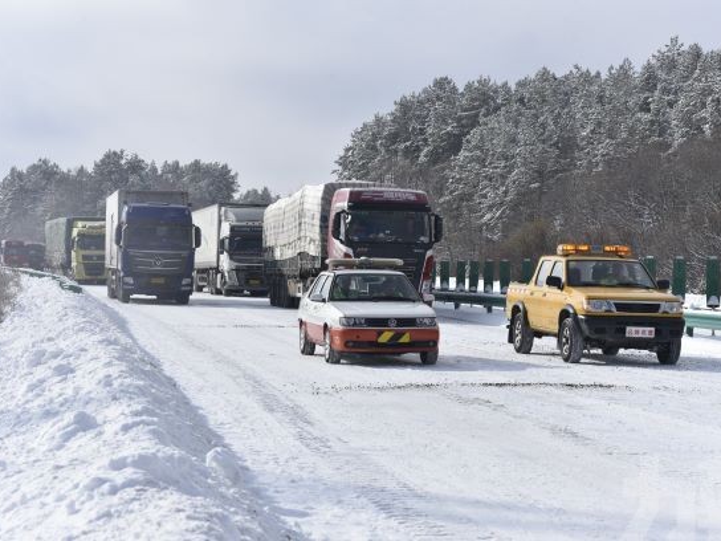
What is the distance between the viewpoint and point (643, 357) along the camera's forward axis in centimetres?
1921

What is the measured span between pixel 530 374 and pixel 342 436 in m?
6.06

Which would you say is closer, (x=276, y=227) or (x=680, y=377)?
(x=680, y=377)

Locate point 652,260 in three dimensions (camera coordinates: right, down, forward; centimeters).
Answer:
(696, -24, 2704)

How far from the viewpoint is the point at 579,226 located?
7756 centimetres

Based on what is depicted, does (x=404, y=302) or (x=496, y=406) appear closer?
(x=496, y=406)

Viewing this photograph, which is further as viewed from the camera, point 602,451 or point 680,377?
point 680,377

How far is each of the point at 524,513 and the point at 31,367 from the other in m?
8.60

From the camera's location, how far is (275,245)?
1549 inches

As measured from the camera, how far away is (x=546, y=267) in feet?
62.6

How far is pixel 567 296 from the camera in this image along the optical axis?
17663mm

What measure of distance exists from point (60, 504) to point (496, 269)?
60.4m

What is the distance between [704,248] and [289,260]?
23.5 m

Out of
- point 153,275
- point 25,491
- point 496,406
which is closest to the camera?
point 25,491

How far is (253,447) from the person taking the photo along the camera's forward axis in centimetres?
910

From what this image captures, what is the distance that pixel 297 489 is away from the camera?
24.5ft

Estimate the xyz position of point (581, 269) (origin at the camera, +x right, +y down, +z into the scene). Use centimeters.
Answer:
(356, -1, 1833)

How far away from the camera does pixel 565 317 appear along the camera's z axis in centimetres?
1784

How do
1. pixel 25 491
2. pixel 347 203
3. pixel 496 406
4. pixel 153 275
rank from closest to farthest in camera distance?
pixel 25 491, pixel 496 406, pixel 347 203, pixel 153 275

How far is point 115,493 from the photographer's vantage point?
6256mm

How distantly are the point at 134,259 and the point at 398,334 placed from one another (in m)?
22.5

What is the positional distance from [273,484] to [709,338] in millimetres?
16144

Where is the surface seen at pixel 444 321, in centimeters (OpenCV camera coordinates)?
(218, 132, 2949)
